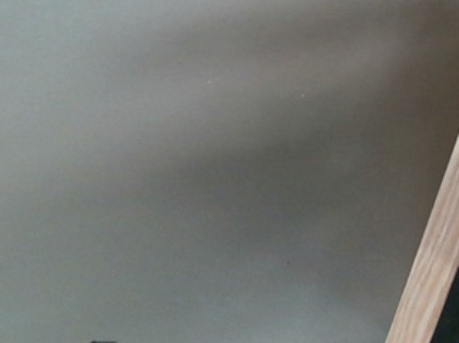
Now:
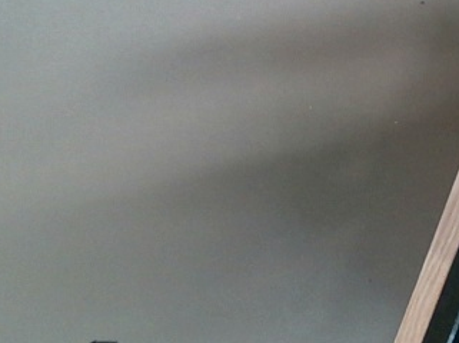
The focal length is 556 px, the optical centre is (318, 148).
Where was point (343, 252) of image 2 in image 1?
[257, 234]
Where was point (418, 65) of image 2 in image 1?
[322, 34]
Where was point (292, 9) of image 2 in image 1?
out of view
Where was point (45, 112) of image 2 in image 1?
out of view
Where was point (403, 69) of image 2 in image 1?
[307, 39]
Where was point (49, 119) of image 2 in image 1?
out of view
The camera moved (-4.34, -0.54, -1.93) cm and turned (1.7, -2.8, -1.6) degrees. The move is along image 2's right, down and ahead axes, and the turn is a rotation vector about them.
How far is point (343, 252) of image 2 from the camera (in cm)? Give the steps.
In image 1: (257, 234)
Lens distortion: small
Corrected for the turn = (257, 234) rotated by (-1.7, 2.8, 1.6) degrees = (282, 249)
Disparity in x = 282 - 343 = -61 px
Pixels from centre = 282 - 318 = -36 px
Depth = (focal length * move right - pixels from centre * move ahead) / disparity = (556 * (-4.34) - (-36) * (-1.93)) / (-61) = (-2413.04 - 69.48) / (-61) = -2482.52 / (-61) = 40.7 cm
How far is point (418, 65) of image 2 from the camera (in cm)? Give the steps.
In image 1: (322, 34)
Lens distortion: small
Corrected for the turn = (322, 34) rotated by (-1.7, 2.8, 1.6) degrees = (352, 51)
Disparity in x = 352 - 418 = -66 px
Pixels from centre = 352 - 318 = 34 px
Depth = (focal length * move right - pixels from centre * move ahead) / disparity = (556 * (-4.34) - 34 * (-1.93)) / (-66) = (-2413.04 - (-65.62)) / (-66) = -2347.42 / (-66) = 35.6 cm
